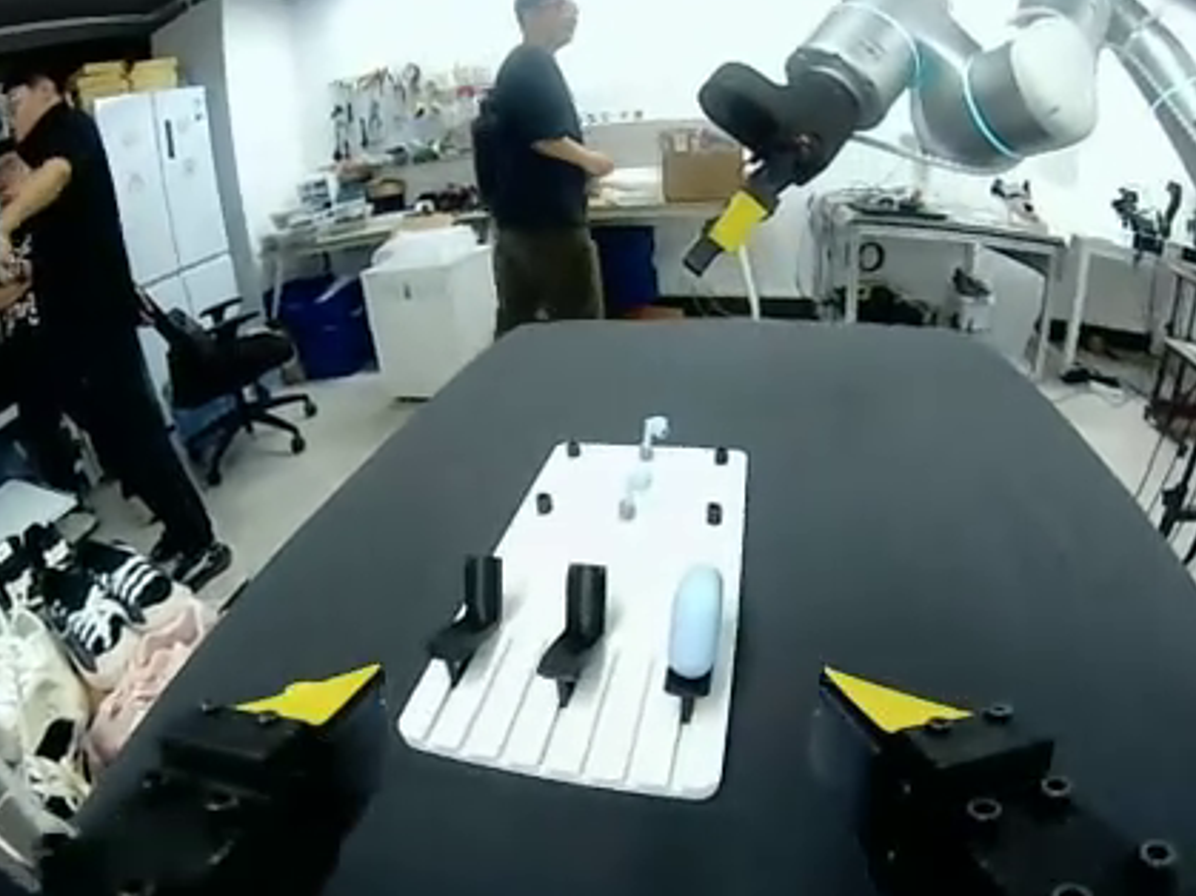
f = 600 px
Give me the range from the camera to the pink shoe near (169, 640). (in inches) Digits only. 22.0
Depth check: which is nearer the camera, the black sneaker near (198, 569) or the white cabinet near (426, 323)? black sneaker
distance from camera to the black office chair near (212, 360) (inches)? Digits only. 79.3
